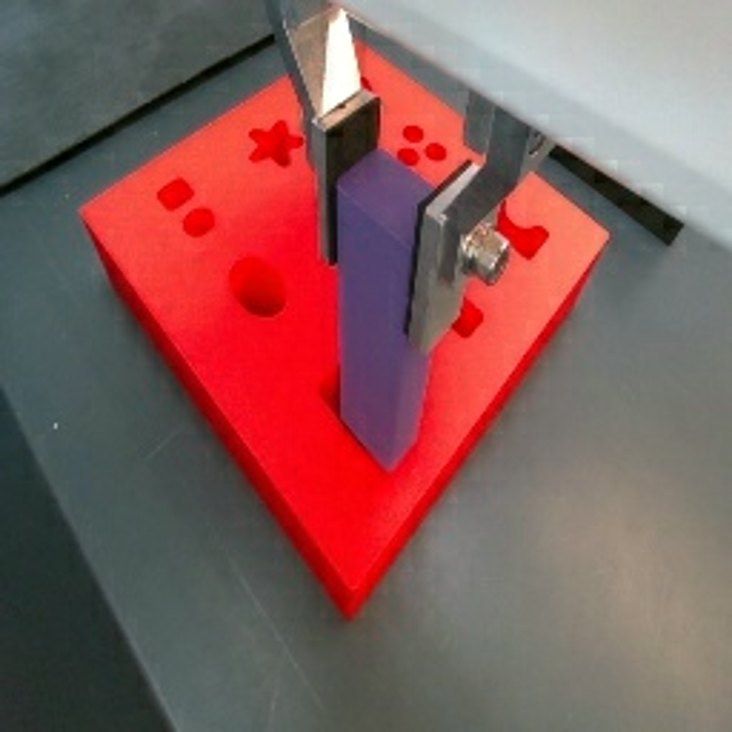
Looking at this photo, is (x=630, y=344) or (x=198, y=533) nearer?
(x=198, y=533)

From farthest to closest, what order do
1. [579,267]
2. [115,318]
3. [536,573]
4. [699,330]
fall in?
[699,330]
[115,318]
[579,267]
[536,573]

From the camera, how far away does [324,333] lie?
0.231m

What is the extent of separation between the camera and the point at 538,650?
8.60 inches

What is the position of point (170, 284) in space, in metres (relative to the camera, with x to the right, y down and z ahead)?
(-0.100, -0.034, 0.239)

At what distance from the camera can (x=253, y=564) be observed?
8.99 inches

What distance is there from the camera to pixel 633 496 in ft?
0.837

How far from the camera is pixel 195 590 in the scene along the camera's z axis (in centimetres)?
22.1

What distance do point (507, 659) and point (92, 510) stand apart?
22.0 centimetres

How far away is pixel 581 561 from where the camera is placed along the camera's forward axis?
0.780 feet

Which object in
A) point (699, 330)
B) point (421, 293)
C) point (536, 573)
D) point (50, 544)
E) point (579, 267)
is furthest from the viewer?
point (699, 330)

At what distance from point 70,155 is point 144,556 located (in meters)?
0.264

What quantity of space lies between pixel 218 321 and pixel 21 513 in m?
0.112

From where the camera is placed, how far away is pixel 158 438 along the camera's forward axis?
0.254m

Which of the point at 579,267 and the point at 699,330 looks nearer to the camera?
the point at 579,267

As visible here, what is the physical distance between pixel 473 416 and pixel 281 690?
13.1 centimetres

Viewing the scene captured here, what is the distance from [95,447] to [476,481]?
0.706 feet

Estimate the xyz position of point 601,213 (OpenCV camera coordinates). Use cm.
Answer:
(19.6, -9.4, 35.7)

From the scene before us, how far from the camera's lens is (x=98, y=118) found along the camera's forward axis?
1.163 feet

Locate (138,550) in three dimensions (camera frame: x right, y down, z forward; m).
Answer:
(-0.112, 0.070, 0.228)

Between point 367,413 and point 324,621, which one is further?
point 324,621

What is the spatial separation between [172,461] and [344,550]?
11.8cm

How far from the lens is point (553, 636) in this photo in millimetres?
221
